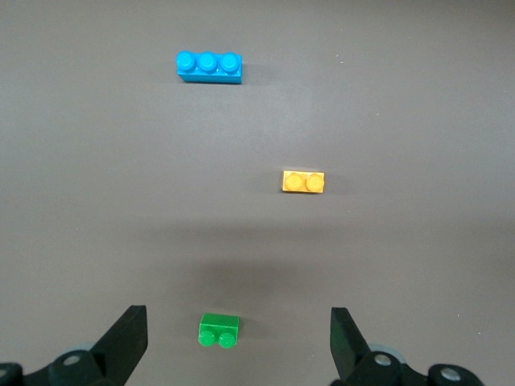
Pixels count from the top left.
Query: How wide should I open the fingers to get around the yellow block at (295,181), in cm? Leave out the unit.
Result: 3.1
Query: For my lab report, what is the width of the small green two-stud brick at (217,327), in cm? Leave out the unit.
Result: 6.1
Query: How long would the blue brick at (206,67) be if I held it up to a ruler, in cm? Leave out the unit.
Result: 9.3
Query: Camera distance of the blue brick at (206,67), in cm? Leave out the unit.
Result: 45.0
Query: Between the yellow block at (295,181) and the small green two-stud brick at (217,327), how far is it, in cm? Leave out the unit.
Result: 26.6
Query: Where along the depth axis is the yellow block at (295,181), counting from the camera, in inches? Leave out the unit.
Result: 18.6
